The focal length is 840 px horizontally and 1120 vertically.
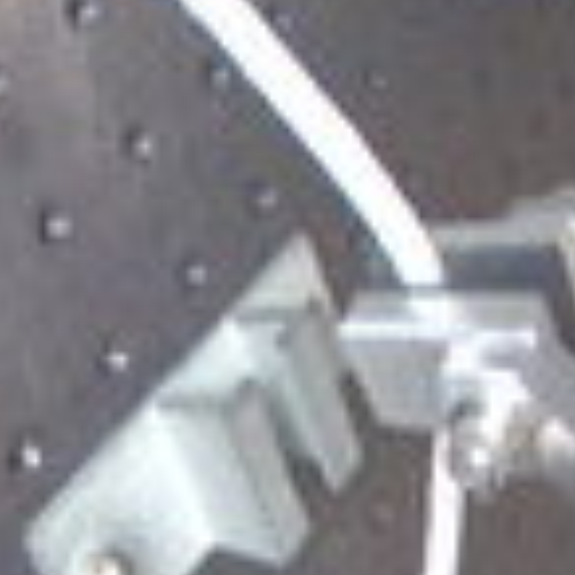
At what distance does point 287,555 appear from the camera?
16.8 centimetres

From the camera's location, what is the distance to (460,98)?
259mm

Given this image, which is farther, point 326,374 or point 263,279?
point 263,279

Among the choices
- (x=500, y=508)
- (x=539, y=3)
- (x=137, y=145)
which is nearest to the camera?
(x=137, y=145)

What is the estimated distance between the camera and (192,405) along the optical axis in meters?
0.168

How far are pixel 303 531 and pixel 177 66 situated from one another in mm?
82

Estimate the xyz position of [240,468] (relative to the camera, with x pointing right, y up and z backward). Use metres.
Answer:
(-0.009, -0.027, -0.162)

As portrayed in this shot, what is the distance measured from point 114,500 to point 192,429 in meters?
0.020

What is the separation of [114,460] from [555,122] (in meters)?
0.201

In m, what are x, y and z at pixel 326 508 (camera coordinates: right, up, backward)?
(0.010, -0.043, -0.215)

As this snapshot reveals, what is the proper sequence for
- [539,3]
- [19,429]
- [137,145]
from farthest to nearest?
[539,3] → [137,145] → [19,429]

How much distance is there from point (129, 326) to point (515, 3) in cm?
17.7

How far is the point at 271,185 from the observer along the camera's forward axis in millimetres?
205

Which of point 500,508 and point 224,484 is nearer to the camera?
point 224,484

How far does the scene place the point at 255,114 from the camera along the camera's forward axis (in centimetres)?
20.1

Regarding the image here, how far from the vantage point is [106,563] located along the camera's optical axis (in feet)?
0.534

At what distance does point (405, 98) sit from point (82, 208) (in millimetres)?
109

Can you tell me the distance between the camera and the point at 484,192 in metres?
0.266

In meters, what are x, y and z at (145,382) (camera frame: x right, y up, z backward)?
(-0.031, -0.015, -0.179)

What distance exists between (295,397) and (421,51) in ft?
0.351

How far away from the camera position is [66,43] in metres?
0.168

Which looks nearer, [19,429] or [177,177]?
[19,429]

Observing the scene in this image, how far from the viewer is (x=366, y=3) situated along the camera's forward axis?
0.757ft
